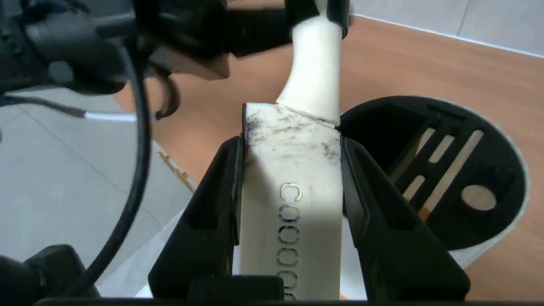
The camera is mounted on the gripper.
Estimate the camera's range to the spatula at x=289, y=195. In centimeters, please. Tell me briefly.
That's 11.8 centimeters.
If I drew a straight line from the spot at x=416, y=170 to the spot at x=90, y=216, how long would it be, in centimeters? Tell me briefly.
118.0 centimeters or so.
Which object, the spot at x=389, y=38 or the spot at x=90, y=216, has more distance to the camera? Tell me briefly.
The spot at x=90, y=216, by depth.
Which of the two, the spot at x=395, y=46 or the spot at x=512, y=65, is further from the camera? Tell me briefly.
I think the spot at x=395, y=46.
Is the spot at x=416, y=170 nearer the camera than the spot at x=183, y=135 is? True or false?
true
